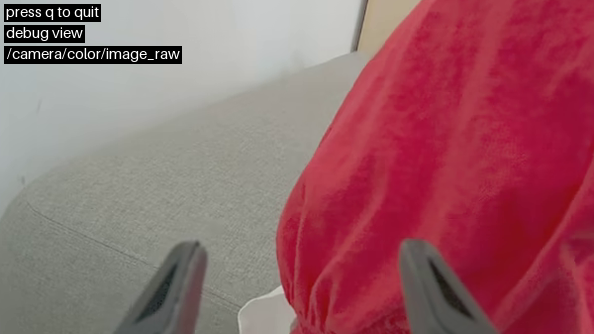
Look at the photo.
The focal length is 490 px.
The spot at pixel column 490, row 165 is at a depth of 149 mm.
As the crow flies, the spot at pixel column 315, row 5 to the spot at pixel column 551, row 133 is 1235 mm.
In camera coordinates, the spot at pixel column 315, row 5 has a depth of 1309 mm.
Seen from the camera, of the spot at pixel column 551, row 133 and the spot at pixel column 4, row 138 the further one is the spot at pixel column 4, row 138.
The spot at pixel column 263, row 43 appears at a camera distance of 1112 mm.
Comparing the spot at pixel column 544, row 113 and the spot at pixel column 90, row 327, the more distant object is the spot at pixel column 90, row 327.
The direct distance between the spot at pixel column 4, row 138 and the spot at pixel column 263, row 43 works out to 647 mm.
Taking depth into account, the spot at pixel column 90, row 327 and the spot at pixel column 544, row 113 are 409 mm apart.
